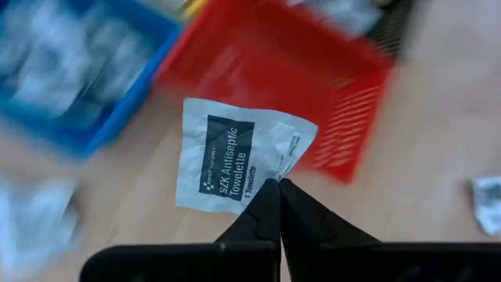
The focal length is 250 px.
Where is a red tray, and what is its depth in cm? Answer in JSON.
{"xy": [256, 58], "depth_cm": 23.7}
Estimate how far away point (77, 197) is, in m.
0.187
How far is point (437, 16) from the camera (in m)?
0.301
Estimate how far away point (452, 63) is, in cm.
29.2
